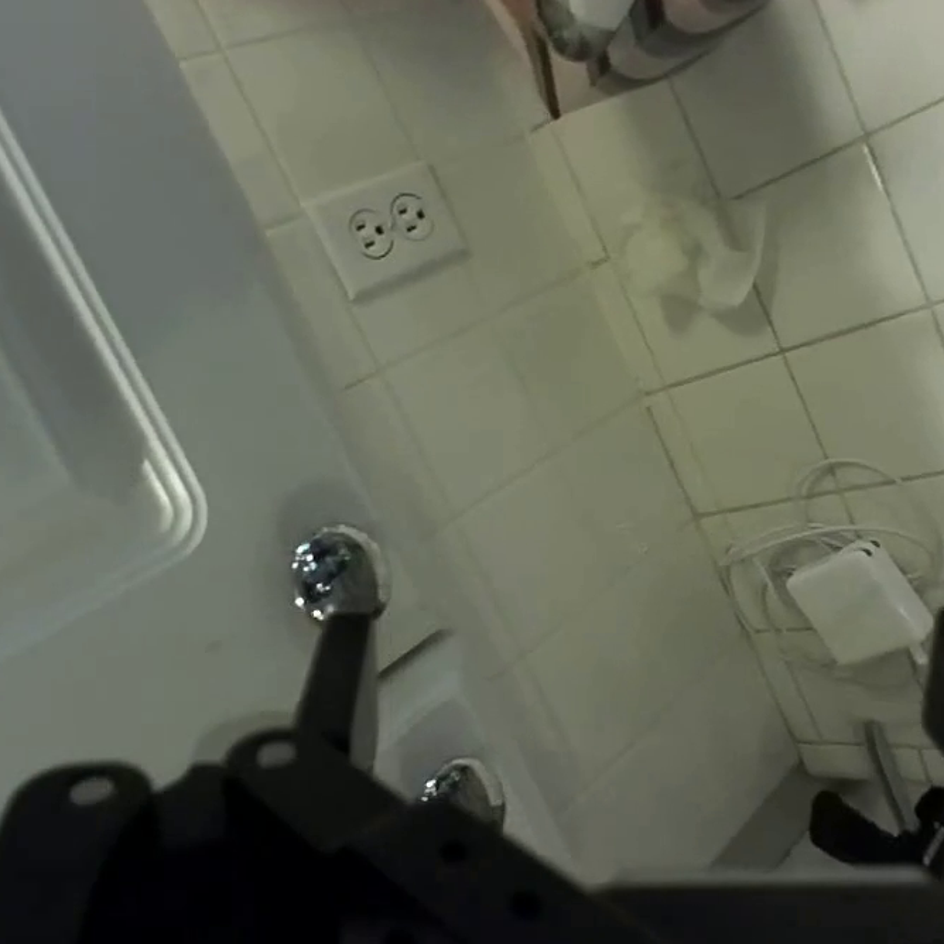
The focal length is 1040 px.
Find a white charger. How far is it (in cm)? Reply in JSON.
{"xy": [869, 616], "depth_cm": 74.9}
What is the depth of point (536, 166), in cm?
79.1
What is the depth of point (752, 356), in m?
0.750
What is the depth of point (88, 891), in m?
0.092
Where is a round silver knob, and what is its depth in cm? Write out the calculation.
Location: (341, 574)
Edges: (293, 575), (385, 568)
Apparent span = √((385 − 293)² + (575 − 568)²) = 92 px
Physical span ≈ 2.6 cm
Distance = focal length × physical span ÷ apparent span = 1040 × 2.6 ÷ 92 = 29.4 cm
